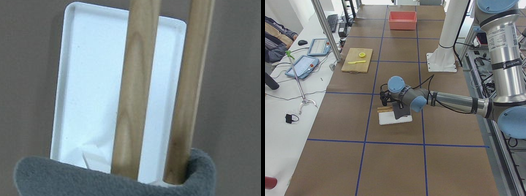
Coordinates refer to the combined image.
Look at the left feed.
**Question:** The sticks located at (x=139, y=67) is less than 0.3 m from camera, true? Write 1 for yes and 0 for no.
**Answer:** 1

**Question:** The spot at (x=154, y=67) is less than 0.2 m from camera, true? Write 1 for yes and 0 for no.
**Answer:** 0

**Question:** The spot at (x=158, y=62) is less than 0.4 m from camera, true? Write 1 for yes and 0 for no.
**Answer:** 1

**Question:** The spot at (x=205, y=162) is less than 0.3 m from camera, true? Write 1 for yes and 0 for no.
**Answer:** 1

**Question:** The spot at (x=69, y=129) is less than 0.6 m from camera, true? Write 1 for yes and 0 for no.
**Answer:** 1

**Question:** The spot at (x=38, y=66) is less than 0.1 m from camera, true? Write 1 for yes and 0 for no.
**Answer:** 0

